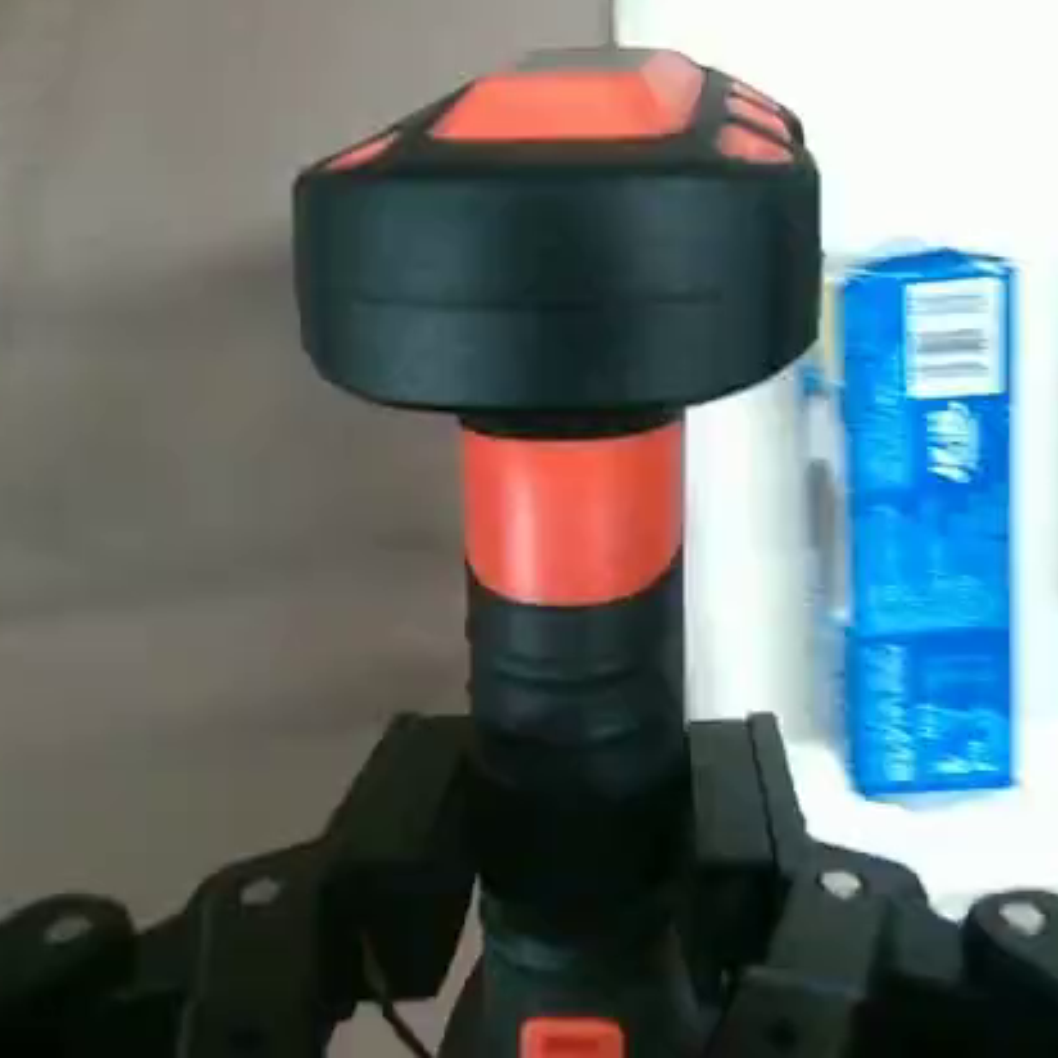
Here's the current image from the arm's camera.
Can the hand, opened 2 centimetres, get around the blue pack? no
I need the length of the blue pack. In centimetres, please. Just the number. 17.5
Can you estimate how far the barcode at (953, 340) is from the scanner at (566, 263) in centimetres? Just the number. 22.5
